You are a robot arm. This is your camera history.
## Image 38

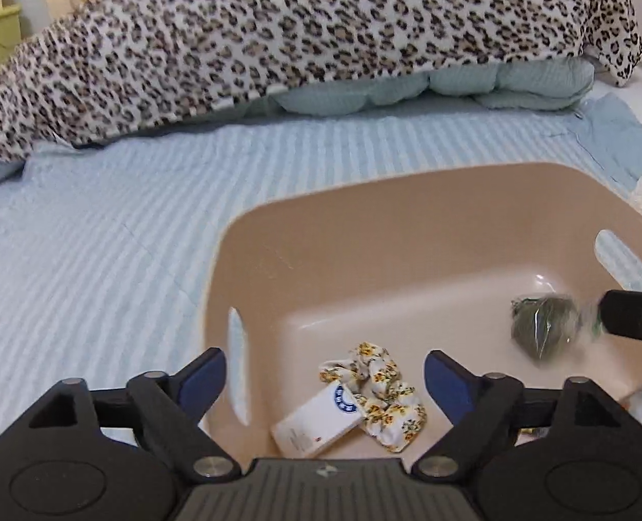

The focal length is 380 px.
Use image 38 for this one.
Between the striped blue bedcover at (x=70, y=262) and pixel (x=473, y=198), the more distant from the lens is the striped blue bedcover at (x=70, y=262).
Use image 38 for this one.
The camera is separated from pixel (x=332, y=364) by 263 millimeters.
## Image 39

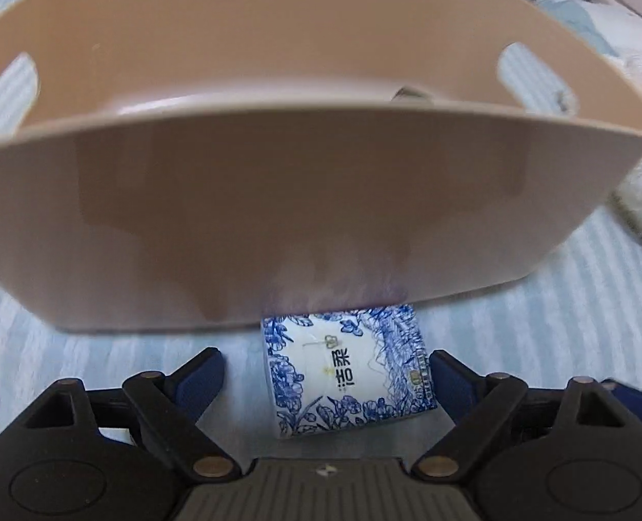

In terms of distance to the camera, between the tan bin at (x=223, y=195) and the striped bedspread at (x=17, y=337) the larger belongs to the striped bedspread.
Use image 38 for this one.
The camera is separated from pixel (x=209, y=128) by 646 millimeters.
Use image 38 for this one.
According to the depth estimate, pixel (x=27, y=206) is 532 millimeters from the camera.
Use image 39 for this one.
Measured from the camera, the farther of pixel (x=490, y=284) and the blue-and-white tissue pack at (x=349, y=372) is pixel (x=490, y=284).
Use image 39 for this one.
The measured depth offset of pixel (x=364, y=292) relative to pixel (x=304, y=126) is 75 millimeters.
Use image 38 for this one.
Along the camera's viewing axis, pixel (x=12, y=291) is 365 millimeters out.
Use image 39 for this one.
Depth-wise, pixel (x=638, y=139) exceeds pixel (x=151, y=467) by 32 millimeters.
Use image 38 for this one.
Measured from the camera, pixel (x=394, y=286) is 318 millimeters away.
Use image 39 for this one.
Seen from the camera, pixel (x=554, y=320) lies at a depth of 182 millimeters.
